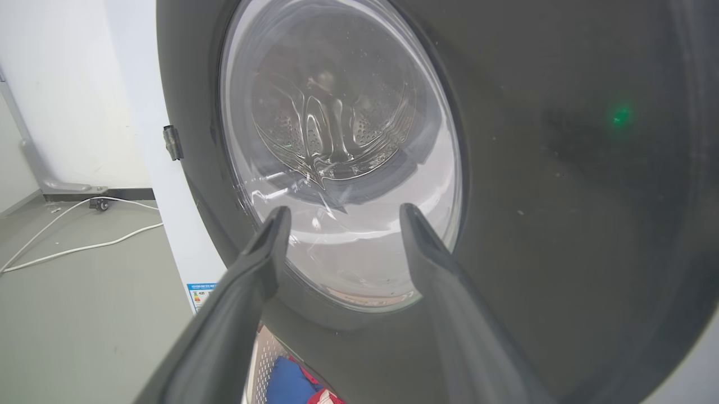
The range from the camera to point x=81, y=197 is 97.8 centimetres.
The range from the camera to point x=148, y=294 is 68.9 centimetres.
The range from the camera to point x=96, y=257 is 78.1 centimetres.
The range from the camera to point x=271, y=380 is 49.0 centimetres.
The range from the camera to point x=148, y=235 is 88.6 centimetres.
